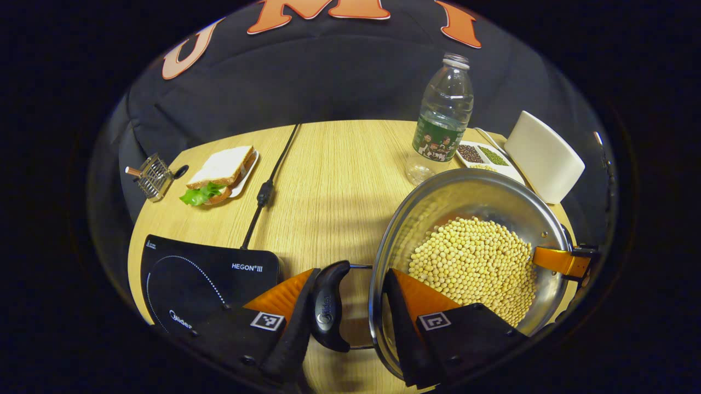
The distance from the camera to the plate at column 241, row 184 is 25cm.
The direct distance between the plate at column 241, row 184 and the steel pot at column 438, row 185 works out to 29cm.
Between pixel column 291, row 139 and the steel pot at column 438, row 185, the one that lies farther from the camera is pixel column 291, row 139.
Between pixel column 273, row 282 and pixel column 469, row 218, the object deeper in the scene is pixel column 469, row 218.
